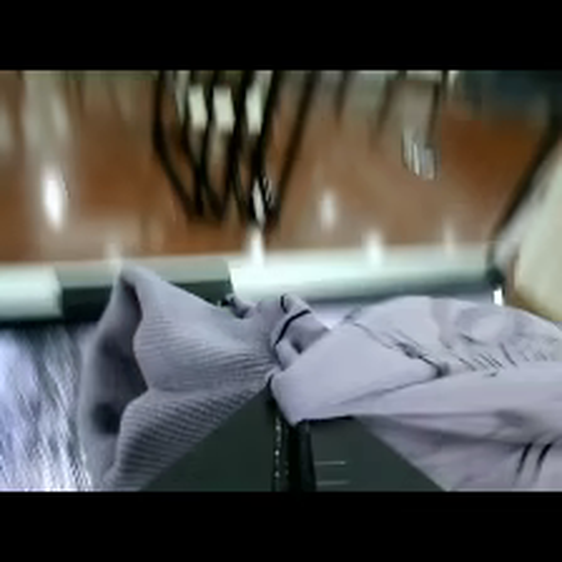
### From the camera's point of view, which is nearer: pixel (x=395, y=89) or pixel (x=365, y=227)? Tell me briefly.
Of pixel (x=395, y=89) and pixel (x=365, y=227), nearest the camera position is pixel (x=365, y=227).

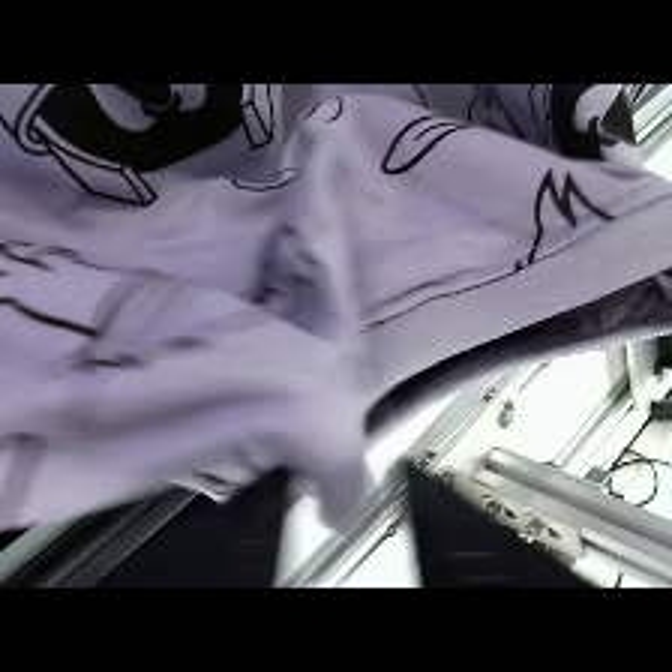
### From the camera's point of view, which is nearer: pixel (x=607, y=436) or pixel (x=73, y=553)? Tell me briefly.
Of pixel (x=607, y=436) and pixel (x=73, y=553), nearest the camera position is pixel (x=73, y=553).

